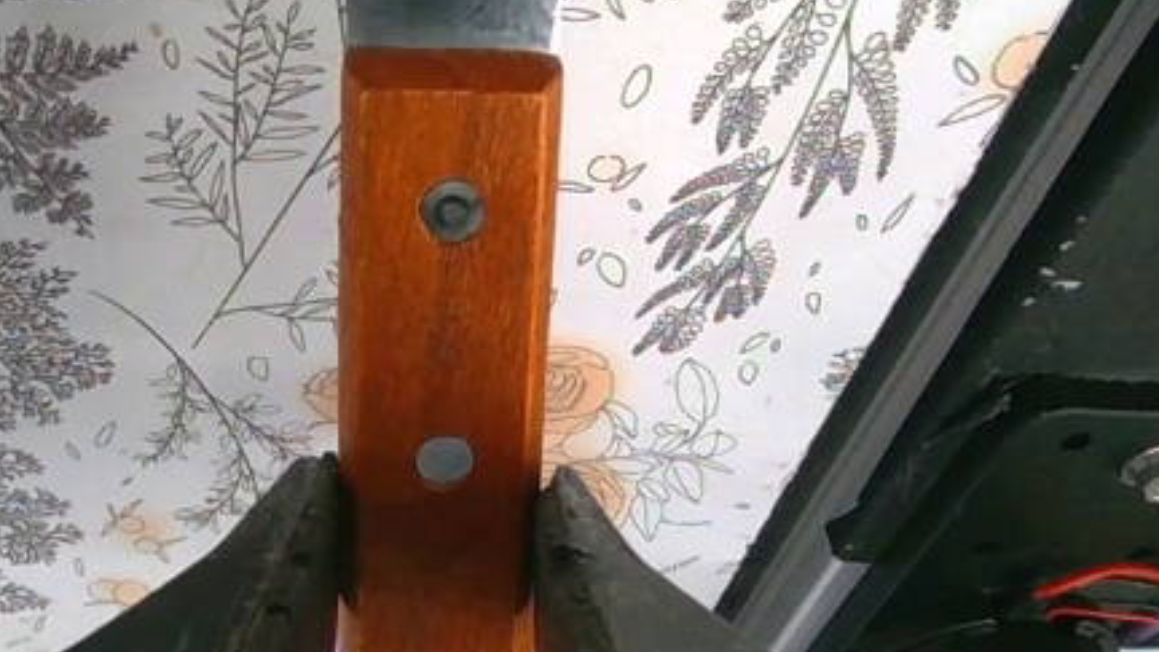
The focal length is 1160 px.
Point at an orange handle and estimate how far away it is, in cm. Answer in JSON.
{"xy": [449, 111], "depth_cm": 10.9}
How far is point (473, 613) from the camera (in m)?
0.137
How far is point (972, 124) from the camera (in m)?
0.189
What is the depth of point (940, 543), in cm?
27.3
